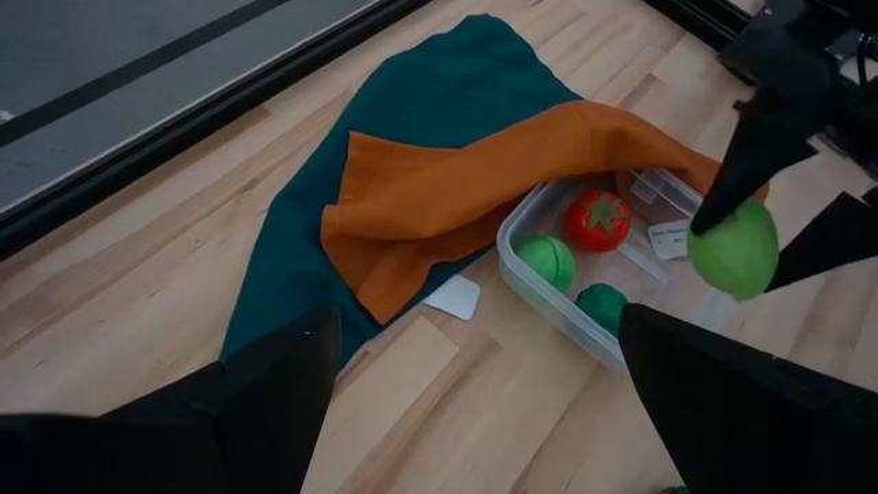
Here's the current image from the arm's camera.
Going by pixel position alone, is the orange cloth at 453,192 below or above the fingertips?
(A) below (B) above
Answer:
(B)
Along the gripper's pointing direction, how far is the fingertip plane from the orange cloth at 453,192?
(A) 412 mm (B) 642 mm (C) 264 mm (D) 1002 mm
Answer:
(C)
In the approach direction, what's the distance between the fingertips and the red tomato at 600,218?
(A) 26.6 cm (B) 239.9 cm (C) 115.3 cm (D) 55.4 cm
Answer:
(A)
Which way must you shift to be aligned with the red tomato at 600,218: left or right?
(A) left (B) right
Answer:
(B)
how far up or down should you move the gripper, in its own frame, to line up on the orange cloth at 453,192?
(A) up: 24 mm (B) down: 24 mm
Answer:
(B)
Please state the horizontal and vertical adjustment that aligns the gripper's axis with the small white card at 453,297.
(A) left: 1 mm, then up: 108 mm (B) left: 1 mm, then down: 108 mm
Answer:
(B)
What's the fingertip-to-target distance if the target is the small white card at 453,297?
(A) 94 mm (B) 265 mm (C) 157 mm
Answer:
(B)
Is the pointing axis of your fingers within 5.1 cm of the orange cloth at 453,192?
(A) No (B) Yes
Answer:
(B)
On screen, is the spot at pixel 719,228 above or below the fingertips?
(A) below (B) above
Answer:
(B)
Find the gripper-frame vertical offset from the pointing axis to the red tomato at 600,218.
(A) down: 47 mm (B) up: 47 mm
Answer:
(A)
